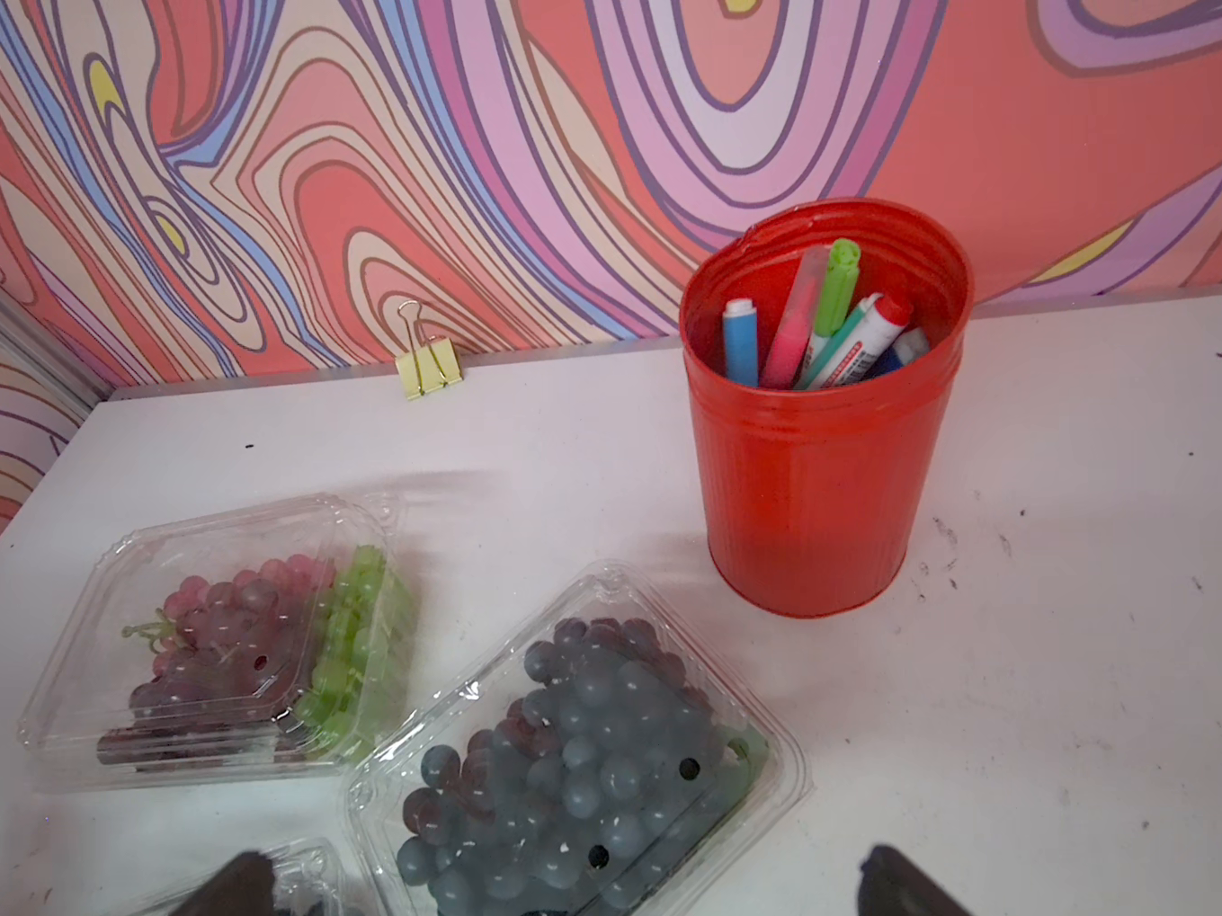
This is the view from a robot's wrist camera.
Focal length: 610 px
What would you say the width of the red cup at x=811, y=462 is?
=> 106 mm
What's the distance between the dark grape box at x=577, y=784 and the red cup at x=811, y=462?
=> 152 mm
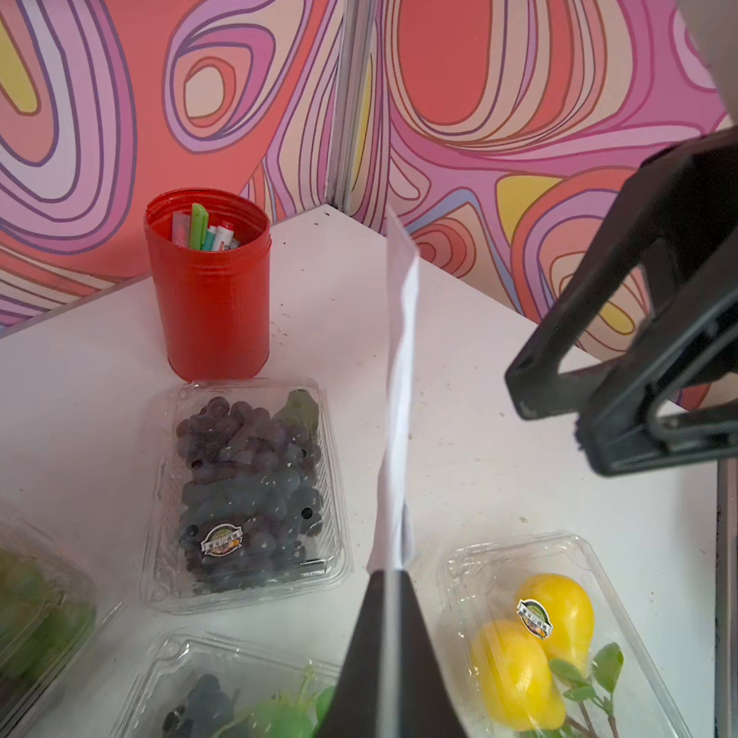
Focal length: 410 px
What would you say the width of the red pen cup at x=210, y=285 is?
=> 100 mm
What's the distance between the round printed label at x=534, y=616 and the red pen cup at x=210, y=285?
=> 351 mm
